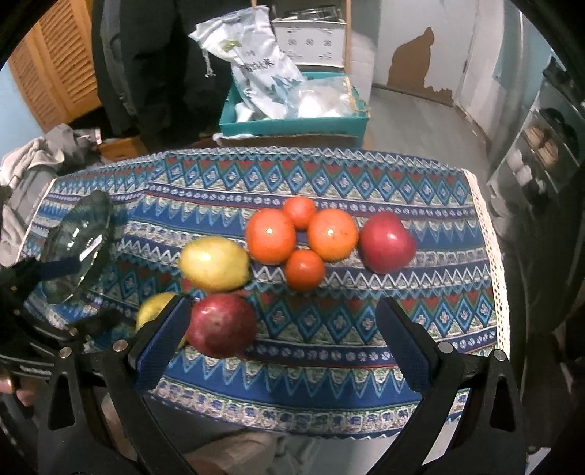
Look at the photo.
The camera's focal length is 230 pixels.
Query: At what distance from the camera does the blue patterned tablecloth located at column 329, row 322 appear in centimeters? Leave out the unit.
Result: 24.7
Query: How much distance separates the camera from the point at column 269, row 77 in centimeters? Leave out the unit.
Result: 45.7
Query: What's the depth of the point at column 315, row 240 in this frame in centimeters? Leave out the unit.
Result: 25.8
